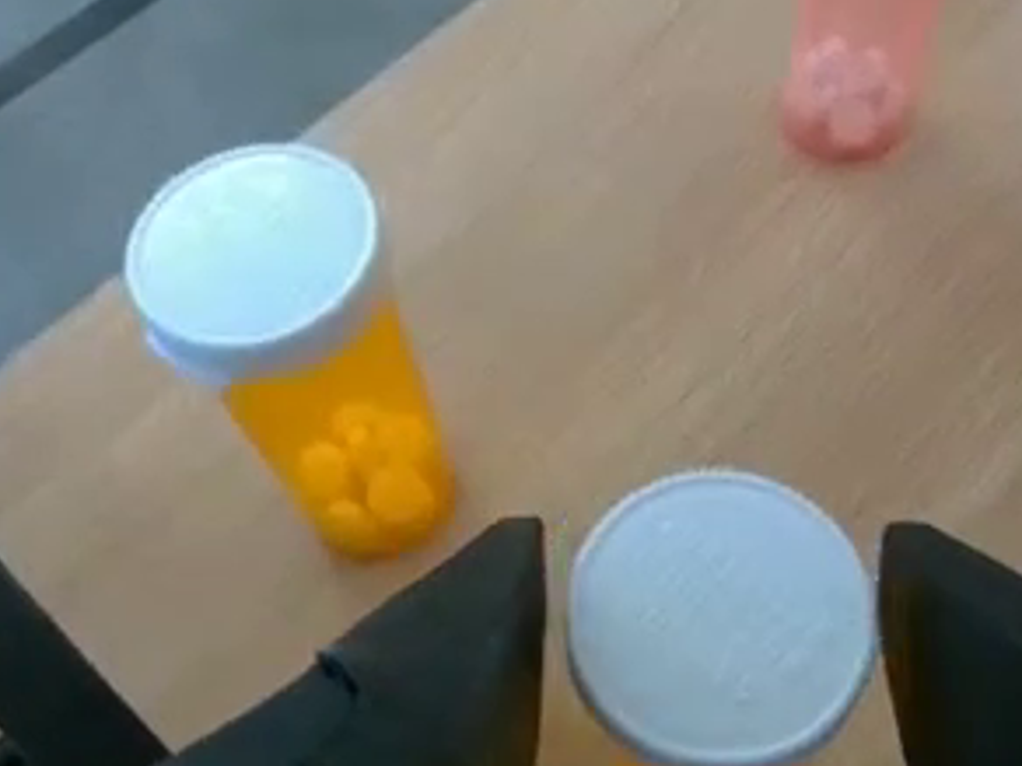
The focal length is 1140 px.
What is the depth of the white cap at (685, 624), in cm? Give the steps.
True size ≈ 2.5 cm
Edges: (568, 624), (873, 624)
Size in pixels = 873 - 568 = 305 px
Depth = focal length * true size / size in pixels = 1140 * 2.5 / 305 = 9.3 cm
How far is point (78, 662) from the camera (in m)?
0.119
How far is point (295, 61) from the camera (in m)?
1.494
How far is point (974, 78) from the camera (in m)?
0.203
